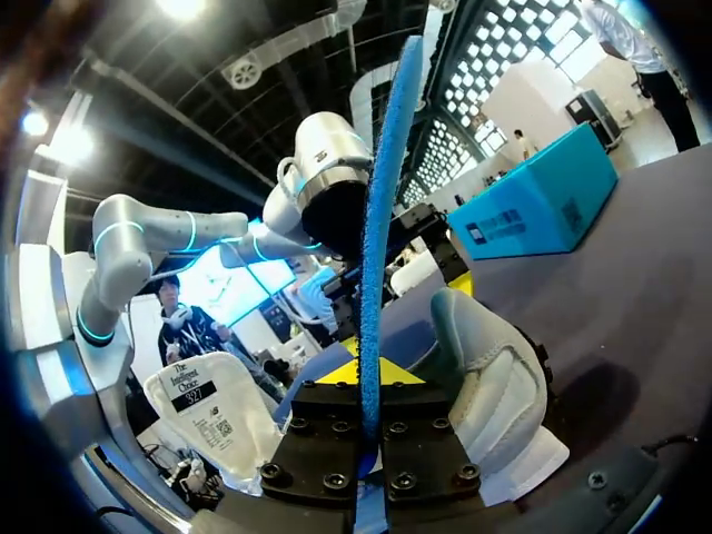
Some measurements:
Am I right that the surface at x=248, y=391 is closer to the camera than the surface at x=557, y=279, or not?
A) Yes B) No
A)
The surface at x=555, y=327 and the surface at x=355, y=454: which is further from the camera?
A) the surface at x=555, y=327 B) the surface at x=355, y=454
A)
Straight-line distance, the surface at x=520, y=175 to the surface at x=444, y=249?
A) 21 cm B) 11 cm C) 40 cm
A)
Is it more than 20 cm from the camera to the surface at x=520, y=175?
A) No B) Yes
B)
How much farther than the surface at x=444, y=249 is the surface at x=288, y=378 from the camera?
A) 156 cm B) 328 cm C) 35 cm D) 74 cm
B)
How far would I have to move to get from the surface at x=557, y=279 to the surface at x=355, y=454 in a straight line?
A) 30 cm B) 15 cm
A)
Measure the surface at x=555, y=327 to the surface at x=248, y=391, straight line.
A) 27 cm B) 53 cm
A)
